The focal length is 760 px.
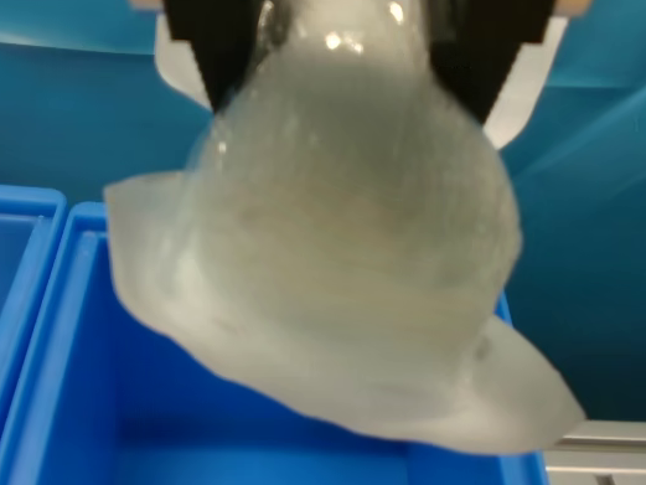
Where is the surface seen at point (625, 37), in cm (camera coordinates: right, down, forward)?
(16.4, -11.1, 42.0)

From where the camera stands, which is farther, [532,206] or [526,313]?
[526,313]

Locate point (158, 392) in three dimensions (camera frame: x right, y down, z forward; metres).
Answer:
(-0.073, 0.067, 0.342)

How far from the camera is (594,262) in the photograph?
530 mm

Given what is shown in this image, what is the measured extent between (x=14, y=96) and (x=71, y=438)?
24.5 cm

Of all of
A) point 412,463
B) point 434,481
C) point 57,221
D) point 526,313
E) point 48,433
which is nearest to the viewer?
point 48,433

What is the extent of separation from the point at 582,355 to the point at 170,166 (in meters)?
0.348

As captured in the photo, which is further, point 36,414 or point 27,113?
point 27,113

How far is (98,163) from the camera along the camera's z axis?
0.457m

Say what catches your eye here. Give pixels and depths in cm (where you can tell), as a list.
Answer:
- cotton packet [345,258]
- empty blue bin [67,315]: 24.1 cm

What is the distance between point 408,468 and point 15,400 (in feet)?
0.651

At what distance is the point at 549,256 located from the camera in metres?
0.524

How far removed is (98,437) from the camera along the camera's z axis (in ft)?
0.972

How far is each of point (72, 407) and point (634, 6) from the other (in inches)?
13.46

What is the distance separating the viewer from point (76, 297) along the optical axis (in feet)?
0.810

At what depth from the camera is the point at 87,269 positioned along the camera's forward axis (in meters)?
0.255

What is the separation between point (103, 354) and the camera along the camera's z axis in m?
0.292

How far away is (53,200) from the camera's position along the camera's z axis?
263 mm
